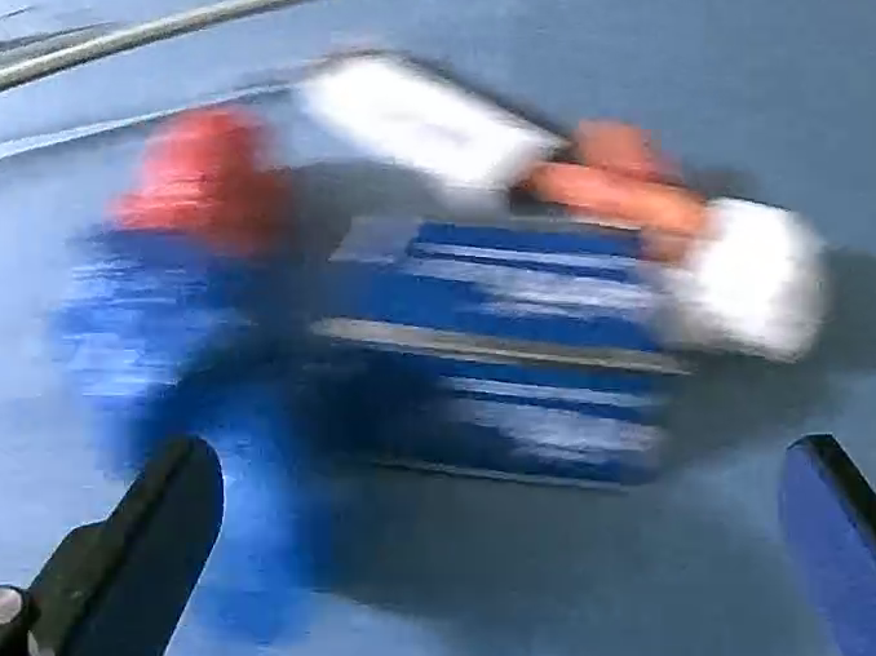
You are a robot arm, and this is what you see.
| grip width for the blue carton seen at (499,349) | 100 millimetres |
